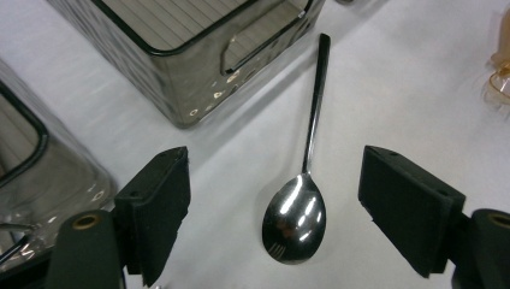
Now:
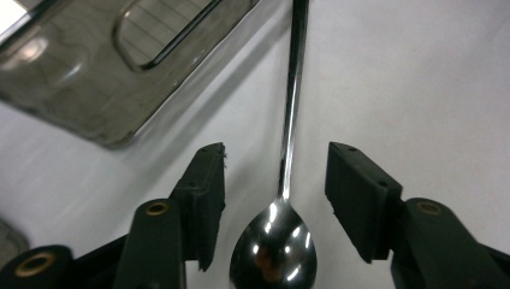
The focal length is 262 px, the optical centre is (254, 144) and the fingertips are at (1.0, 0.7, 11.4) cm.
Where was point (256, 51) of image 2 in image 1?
[290, 75]
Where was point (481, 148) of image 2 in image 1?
[446, 163]
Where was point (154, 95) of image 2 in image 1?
[221, 93]
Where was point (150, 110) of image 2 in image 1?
[215, 104]
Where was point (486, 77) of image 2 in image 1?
[451, 115]
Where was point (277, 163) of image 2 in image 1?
[302, 151]
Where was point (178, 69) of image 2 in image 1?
[241, 77]
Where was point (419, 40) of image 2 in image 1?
[405, 83]
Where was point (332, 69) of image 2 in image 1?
[343, 95]
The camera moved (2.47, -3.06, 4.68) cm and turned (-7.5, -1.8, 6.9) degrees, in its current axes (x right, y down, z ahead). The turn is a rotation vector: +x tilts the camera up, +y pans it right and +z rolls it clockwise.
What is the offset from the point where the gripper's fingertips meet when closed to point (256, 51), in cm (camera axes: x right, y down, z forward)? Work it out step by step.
Match in image 1: (290, 75)
Lens distortion: small
With the camera's turn undone = (290, 75) rotated by (7.5, 1.8, -6.9) degrees = (289, 32)
Parallax in x = 289 - 256 = 33 px
Pixels from centre = 289 - 254 = 35 px
Depth = (focal length × move right - pixels from centre × move ahead) / parallax = (262 × 2.47 - 35 × 4.68) / 33 = (647.14 - 163.8) / 33 = 483.34 / 33 = 14.6 cm
Right of the camera = (x - centre x) × depth / focal length = (256 - 254) × 14.6 / 262 = 0.1 cm
Down from the camera = (y - centre y) × depth / focal length = (51 - 144) × 14.6 / 262 = -5.2 cm
From the fingertips = (right, down, depth) - fingertips = (0.1, -5.2, 14.6) - (1.0, 0.7, 11.4) = (-0.9, -5.9, 3.2) cm
Would closing now pinch that exact spot? no
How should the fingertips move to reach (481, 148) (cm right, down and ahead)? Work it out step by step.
Match in image 1: (446, 163)
Lens distortion: small
With the camera's turn undone = (446, 163) rotated by (7.5, 1.8, -6.9) degrees = (459, 104)
Parallax in y = 104 - 148 = -44 px
Pixels from centre = 104 - 144 = -40 px
Depth = (focal length × move down - pixels from centre × move ahead) / parallax = (262 × (-3.06) - (-40) × 4.68) / (-44) = (-801.72 - (-187.2)) / (-44) = -614.52 / (-44) = 14.0 cm
Right of the camera ≈ 12.3 cm
Down from the camera ≈ 0.2 cm
From the fingertips = (right, down, depth) - fingertips = (12.3, 0.2, 14.0) - (1.0, 0.7, 11.4) = (11.3, -0.5, 2.6) cm
Would closing now pinch that exact spot? no
